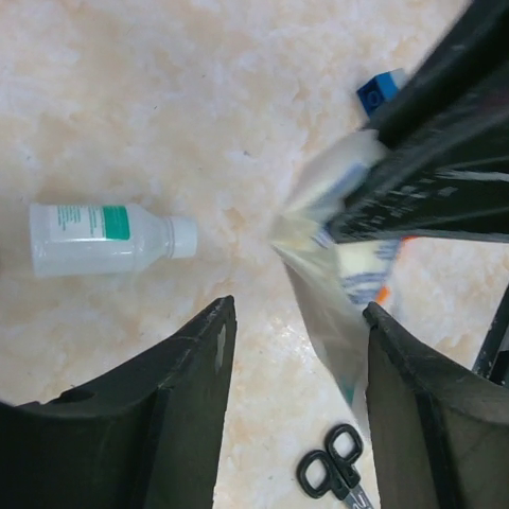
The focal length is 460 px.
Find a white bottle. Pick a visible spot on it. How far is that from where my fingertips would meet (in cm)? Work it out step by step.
Where the fingertips would meet: pixel (293, 314), depth ~ 14.9 cm
White bottle: pixel (90, 239), depth ~ 27.1 cm
Ahead = object depth - fingertip depth = 27.1 - 14.9 = 12.2 cm
Right of the fingertips ~ -12.1 cm
Down from the fingertips ~ -2.9 cm
Distance = sqrt(ahead**2 + right**2 + down**2) = sqrt(12.2**2 + (-12.1)**2 + (-2.9)**2) = 17.4 cm
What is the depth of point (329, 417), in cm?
37.4
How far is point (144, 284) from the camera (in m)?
0.324
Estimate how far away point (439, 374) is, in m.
0.086
